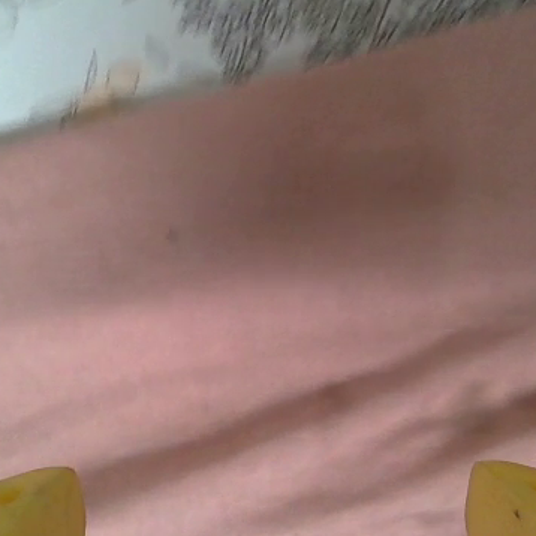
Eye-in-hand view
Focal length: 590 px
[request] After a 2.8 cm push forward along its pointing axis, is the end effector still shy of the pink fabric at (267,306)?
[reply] yes
